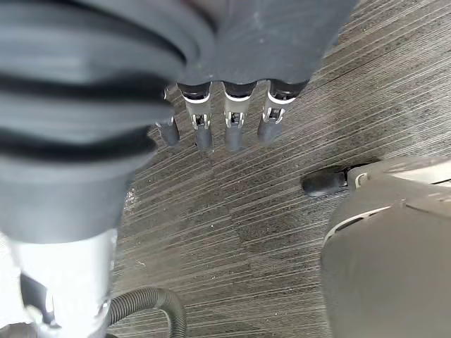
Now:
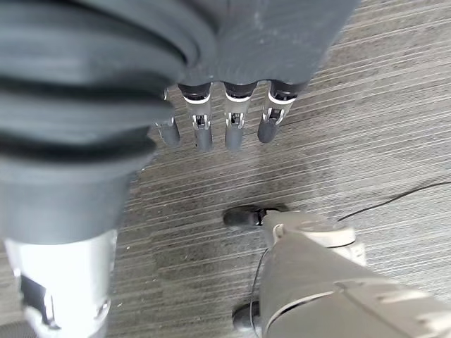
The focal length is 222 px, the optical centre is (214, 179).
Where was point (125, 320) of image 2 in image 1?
[220, 292]
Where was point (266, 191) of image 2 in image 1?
[350, 147]
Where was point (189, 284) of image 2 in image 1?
[276, 256]
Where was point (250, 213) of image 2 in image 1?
[334, 175]
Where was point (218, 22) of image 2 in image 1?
on the gripper
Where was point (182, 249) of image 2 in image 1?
[262, 222]
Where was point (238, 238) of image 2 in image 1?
[323, 204]
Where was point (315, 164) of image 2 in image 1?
[411, 102]
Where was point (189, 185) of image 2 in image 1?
[260, 157]
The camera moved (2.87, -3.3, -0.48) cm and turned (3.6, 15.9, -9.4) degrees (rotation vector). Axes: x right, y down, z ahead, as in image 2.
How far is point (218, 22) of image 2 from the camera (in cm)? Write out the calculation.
In image 1: it moves with the camera, so can't triangulate
Depth by eye ≈ 6.4 cm
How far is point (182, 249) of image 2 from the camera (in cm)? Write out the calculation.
In image 1: (262, 222)
Lens distortion: small
Corrected for the turn = (262, 222) rotated by (-3.6, -15.9, 9.4) degrees = (191, 238)
Disparity in y = 238 - 249 = -11 px
Pixels from centre = 238 - 179 = 59 px
Depth = (focal length · move down - pixels from centre · move ahead) / disparity = (222 · (-3.3) - 59 · (-0.48)) / (-11) = (-732.6 - (-28.32)) / (-11) = -704.28 / (-11) = 64.0 cm
